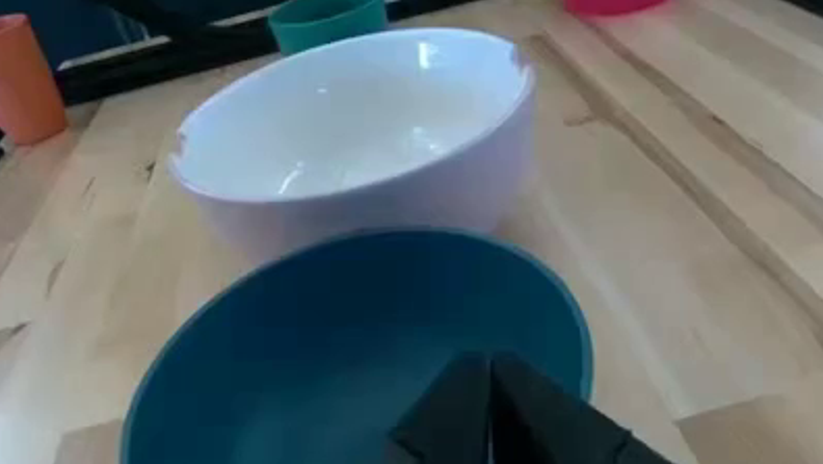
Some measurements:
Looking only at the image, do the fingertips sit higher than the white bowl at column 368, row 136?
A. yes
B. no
B

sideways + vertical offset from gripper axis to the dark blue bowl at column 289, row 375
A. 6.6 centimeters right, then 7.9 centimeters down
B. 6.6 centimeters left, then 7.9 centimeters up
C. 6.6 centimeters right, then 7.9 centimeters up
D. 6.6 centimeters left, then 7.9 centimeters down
D

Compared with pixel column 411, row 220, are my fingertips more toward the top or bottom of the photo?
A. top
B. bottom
B

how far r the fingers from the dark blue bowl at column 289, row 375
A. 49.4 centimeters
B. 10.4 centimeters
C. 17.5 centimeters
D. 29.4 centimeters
C

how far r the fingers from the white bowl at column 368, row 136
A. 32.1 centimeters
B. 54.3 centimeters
A

